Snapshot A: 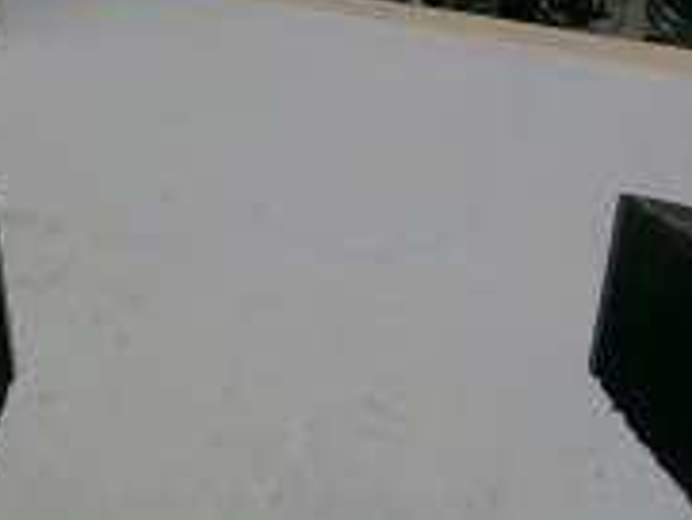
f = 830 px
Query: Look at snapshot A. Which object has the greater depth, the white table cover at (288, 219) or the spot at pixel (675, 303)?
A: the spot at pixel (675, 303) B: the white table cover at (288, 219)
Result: B
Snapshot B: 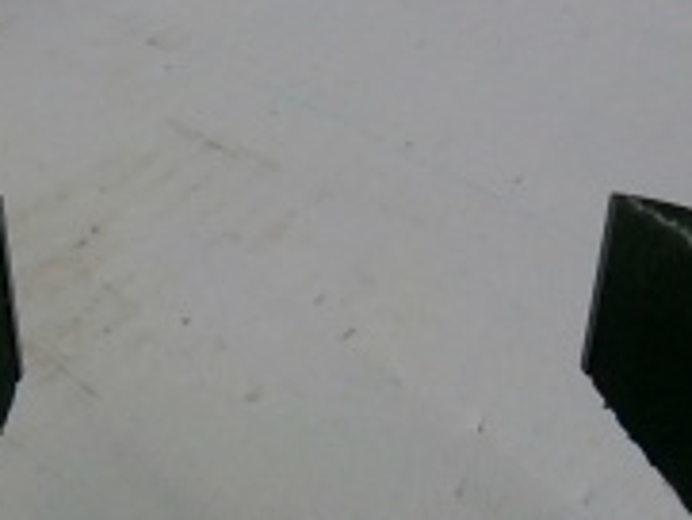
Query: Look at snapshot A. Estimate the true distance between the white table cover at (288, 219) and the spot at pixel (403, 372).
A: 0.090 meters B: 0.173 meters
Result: A
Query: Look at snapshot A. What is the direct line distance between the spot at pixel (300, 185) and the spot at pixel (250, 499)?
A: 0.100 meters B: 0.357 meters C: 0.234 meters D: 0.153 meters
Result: D
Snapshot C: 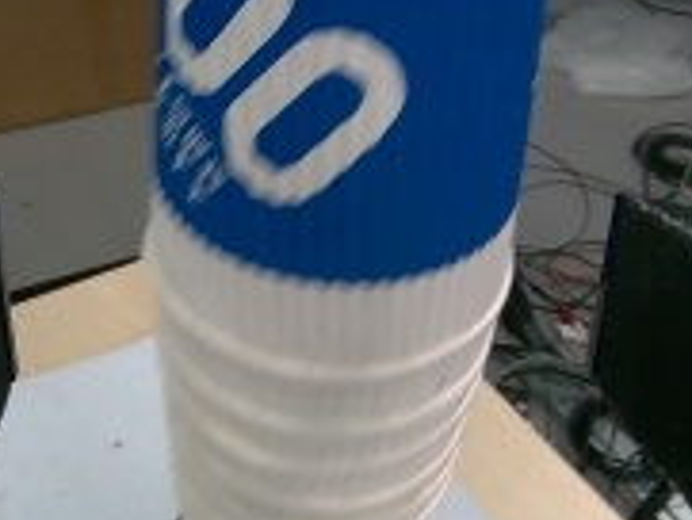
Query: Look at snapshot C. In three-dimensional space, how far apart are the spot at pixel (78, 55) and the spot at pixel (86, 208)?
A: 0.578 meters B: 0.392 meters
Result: B
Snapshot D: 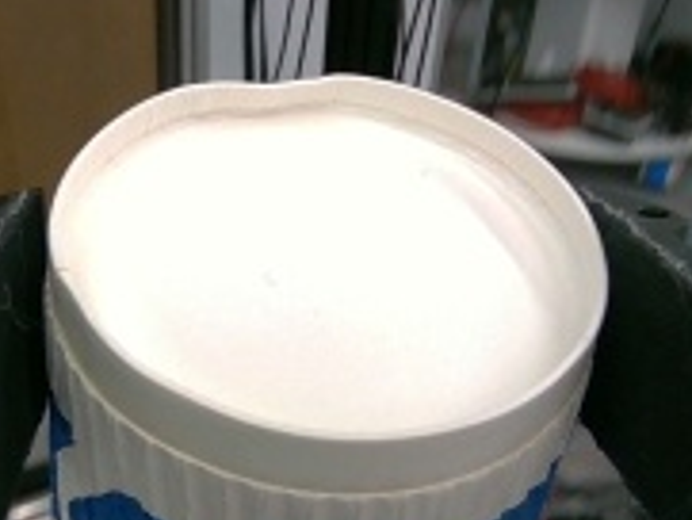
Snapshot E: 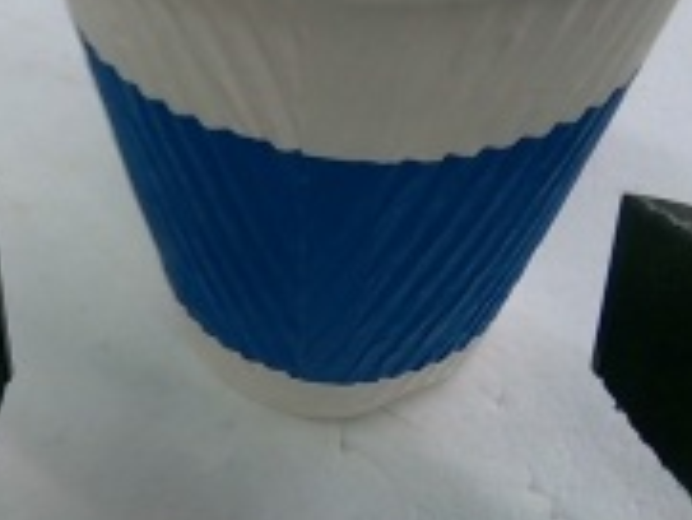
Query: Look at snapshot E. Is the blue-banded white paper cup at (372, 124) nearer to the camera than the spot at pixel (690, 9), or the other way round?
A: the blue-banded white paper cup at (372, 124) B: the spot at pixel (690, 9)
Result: A
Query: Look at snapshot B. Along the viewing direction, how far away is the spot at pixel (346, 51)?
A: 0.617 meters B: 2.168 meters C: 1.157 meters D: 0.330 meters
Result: D
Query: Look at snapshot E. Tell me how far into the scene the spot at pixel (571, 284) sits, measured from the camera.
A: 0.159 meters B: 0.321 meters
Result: A
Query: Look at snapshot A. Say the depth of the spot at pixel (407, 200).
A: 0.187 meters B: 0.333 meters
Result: B
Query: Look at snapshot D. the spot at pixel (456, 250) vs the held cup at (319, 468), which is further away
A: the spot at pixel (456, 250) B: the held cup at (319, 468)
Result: A
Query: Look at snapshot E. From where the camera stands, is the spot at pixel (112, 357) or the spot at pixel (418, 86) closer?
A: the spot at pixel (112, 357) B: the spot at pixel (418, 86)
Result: B
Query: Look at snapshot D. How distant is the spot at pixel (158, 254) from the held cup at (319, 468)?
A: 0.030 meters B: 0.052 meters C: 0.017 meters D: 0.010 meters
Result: A
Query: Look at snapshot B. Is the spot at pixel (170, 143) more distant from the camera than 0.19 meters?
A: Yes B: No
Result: A
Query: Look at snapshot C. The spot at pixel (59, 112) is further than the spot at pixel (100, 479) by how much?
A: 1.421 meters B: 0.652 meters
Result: A
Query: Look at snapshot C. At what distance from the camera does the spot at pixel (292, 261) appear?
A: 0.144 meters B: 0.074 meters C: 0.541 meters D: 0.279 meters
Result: A
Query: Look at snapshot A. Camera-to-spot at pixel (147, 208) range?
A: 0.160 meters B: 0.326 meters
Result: B
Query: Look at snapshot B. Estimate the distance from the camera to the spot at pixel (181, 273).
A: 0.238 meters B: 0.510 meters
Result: A
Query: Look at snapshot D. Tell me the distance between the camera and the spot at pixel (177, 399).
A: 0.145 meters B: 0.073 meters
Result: B
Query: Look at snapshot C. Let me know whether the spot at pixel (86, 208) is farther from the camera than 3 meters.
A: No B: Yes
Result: A
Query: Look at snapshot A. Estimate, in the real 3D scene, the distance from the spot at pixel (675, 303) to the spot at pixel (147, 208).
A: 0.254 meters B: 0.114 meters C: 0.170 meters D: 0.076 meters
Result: A
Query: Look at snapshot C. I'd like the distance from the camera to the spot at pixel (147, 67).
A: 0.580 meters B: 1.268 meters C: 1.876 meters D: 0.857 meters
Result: C
